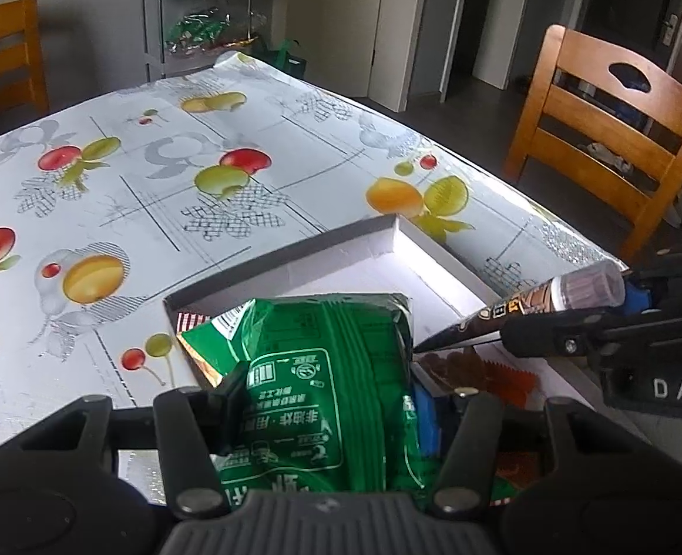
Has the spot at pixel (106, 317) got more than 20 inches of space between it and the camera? no
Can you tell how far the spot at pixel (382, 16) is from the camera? 218 centimeters
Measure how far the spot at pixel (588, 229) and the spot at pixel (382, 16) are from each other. 162 centimeters
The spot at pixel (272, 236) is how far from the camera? 36 centimeters
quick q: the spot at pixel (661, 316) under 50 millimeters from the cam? no
